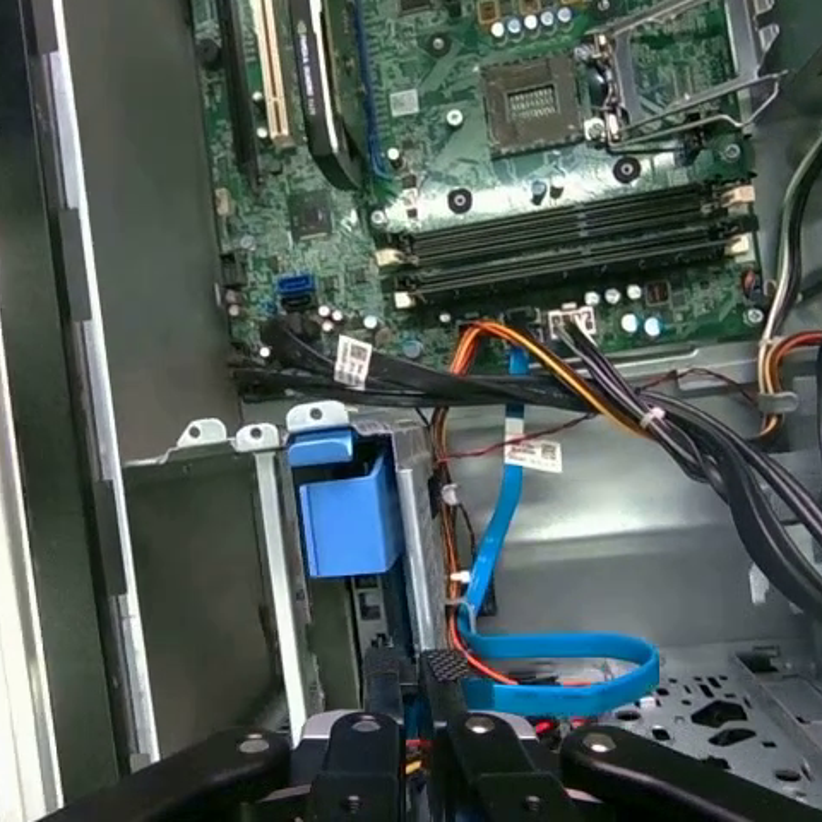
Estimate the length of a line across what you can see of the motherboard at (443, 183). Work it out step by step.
Physical span ≈ 24.5 cm
Endpoints: (214, 183), (749, 183)
Apparent span = 749 - 214 = 535 px
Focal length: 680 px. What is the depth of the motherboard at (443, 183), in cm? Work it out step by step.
Depth = focal length × physical span / apparent span = 680 × 24.5 / 535 = 31.1 cm
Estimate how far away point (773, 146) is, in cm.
30.0
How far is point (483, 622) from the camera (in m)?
0.336
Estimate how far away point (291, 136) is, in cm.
32.5
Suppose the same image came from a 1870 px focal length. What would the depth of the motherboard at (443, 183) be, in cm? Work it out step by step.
Depth = focal length × physical span / apparent span = 1870 × 24.5 / 535 = 85.6 cm
